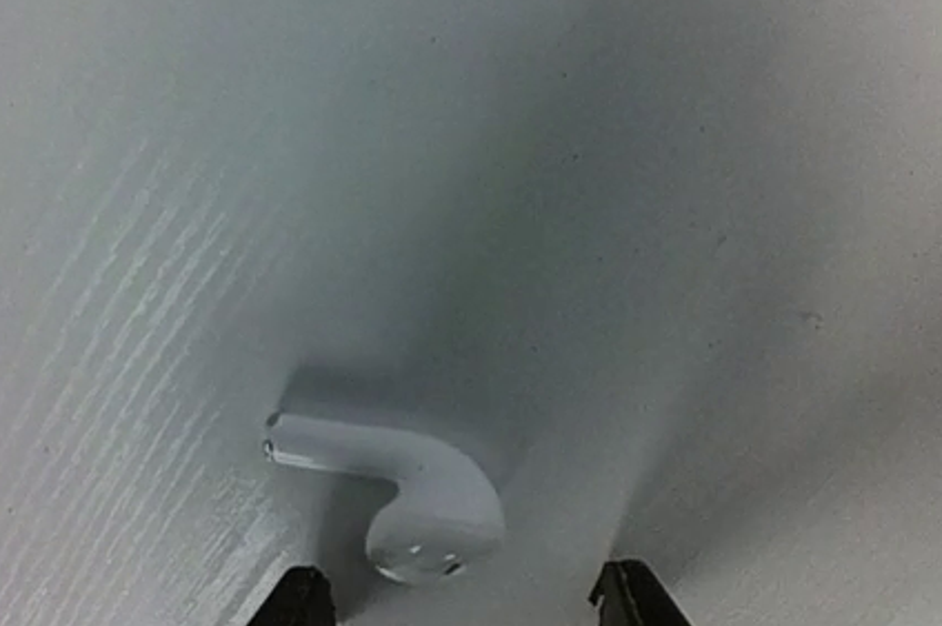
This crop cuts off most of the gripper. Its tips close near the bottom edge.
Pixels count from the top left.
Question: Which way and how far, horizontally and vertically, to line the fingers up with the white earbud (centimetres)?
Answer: left: 0.3 centimetres / up: 1.0 centimetres

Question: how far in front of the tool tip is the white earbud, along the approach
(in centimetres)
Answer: 0.6 centimetres

